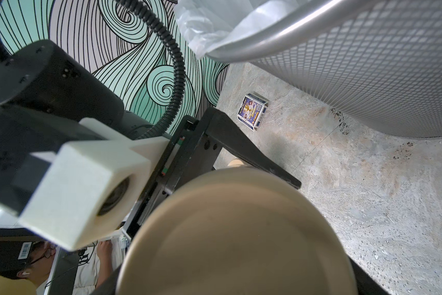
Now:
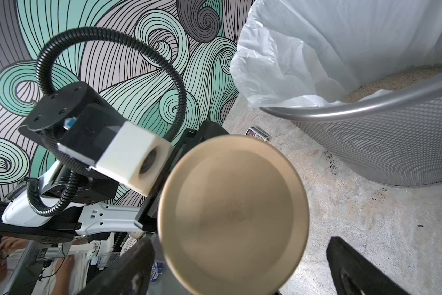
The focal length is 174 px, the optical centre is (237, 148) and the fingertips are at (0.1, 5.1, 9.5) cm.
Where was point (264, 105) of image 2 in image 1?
[209, 48]
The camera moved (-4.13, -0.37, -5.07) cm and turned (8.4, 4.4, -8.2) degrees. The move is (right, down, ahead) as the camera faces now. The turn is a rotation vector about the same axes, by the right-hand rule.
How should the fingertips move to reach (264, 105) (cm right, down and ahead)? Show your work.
In image 1: (209, 48)
Lens distortion: small
Corrected for the turn = (209, 48) rotated by (-8.4, -4.4, 8.2) degrees = (210, 75)
Disparity in x = 210 - 264 = -54 px
Pixels from centre = 210 - 237 = -27 px
Depth = (focal length * move right - pixels from centre * move ahead) / disparity = (174 * (-4.13) - (-27) * (-5.07)) / (-54) = (-718.62 - 136.89) / (-54) = -855.51 / (-54) = 15.8 cm
Right of the camera: about 2.5 cm
Down from the camera: about -3.6 cm
From the fingertips = (right, down, depth) - fingertips = (2.5, -3.6, 15.8) - (0.1, 5.1, 9.5) = (2.4, -8.7, 6.3) cm
Between the fingers? no
